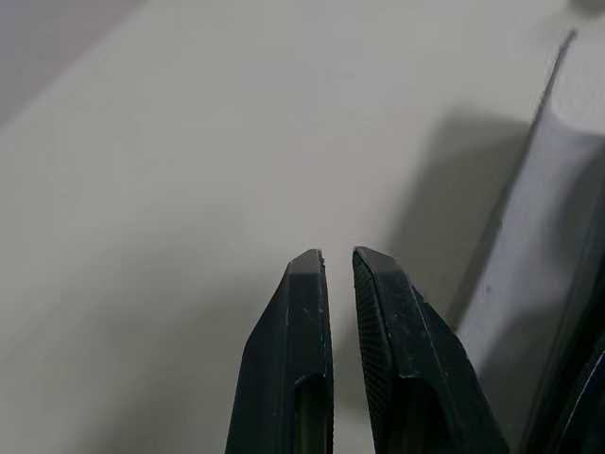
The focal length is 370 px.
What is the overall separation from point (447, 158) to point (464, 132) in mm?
17

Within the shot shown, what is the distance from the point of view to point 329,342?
2.54 inches

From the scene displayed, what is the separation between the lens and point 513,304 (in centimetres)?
13.4

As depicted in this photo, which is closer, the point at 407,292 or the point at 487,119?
the point at 407,292

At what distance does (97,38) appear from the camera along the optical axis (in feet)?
0.97

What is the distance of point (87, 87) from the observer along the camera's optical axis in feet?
0.89

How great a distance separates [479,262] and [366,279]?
86 mm

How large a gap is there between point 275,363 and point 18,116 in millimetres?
319

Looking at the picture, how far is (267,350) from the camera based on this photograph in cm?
6.4

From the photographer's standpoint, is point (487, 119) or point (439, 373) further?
point (487, 119)

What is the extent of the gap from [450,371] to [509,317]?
0.09 m

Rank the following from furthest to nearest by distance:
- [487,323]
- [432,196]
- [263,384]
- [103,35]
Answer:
[103,35] → [432,196] → [487,323] → [263,384]

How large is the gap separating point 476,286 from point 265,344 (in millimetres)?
103

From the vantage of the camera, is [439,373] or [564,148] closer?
[439,373]

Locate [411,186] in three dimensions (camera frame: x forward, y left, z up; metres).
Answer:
(0.171, -0.050, 0.019)

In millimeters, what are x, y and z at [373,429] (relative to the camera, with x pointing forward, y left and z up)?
(72, -14, -39)

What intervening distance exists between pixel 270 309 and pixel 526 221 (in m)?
0.12

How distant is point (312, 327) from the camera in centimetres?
6.6

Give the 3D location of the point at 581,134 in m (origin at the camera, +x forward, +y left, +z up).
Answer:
(0.161, -0.121, 0.041)

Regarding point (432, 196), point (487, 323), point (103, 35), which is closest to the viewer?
point (487, 323)

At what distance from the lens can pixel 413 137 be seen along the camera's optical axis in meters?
0.18

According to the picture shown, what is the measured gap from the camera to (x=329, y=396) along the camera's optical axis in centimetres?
6.0

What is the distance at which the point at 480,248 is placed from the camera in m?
0.15
